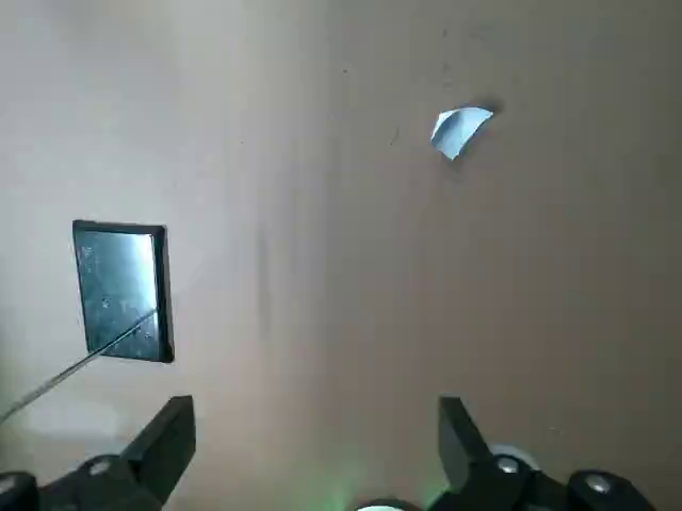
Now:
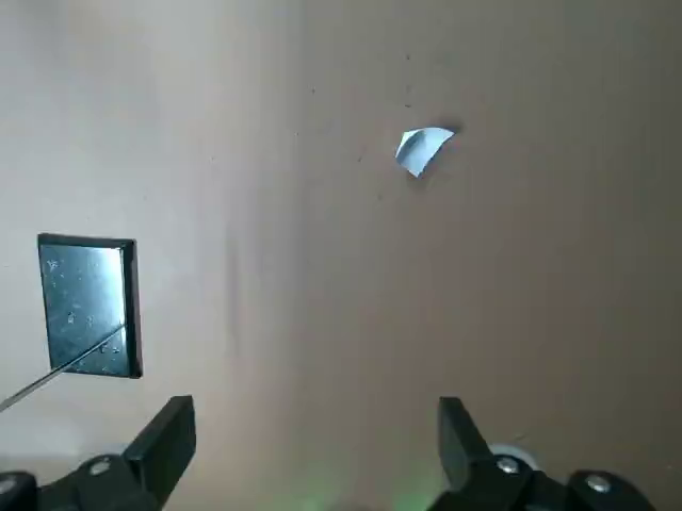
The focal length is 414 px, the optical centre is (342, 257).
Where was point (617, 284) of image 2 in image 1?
[667, 273]
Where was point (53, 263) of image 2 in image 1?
[88, 249]
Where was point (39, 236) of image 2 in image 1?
[74, 223]
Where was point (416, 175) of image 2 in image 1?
[451, 158]
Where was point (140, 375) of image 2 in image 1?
[172, 359]
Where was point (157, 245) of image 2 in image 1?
[187, 231]
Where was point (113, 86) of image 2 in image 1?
[142, 71]
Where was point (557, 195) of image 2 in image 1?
[603, 178]
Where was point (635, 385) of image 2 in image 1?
out of view
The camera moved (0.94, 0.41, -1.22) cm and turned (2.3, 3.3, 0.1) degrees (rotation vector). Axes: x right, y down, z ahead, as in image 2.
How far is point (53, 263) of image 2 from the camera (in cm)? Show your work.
Match in image 1: (88, 249)
Lens distortion: small
Without the rotation = (88, 249) rotated by (-2.3, -3.3, -0.1) degrees = (54, 266)
Disparity in y = 266 - 263 = 3 px, too small to triangulate
Depth by eye ≈ 56.4 cm
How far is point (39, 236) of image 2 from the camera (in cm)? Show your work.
Match in image 1: (74, 223)
Lens distortion: small
Without the rotation = (74, 223) rotated by (-2.3, -3.3, -0.1) degrees = (40, 239)
Disparity in y = 239 - 236 = 3 px, too small to triangulate
Depth by eye ≈ 56.6 cm
